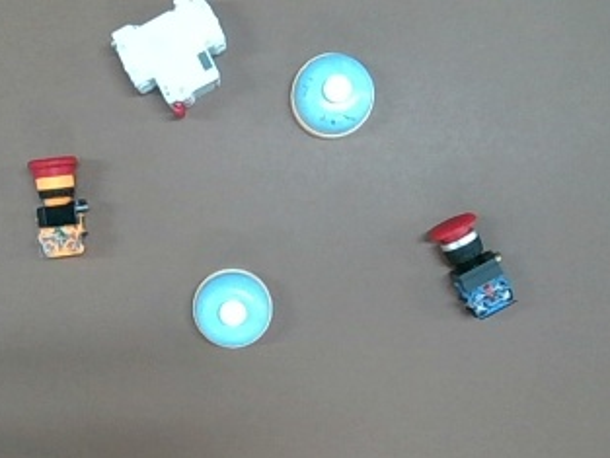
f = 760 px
In camera coordinates, point column 41, row 248 has a depth of 23.6 inches.
From the viewpoint of this photo, point column 330, row 433 is 24.3 inches away.
Looking through the camera, point column 550, row 143 is about 24.6 inches away.
The camera sees point column 322, row 203 at a depth of 24.2 inches.
From the viewpoint of this photo, point column 266, row 186 is 24.1 inches away.
The distance between the lens and point column 232, row 277 is 23.3 inches.
The z-distance from the camera to point column 400, row 266 is 24.4 inches.
Measured in 3D, the distance from point column 322, row 203 to point column 41, row 248 is 9.1 inches.
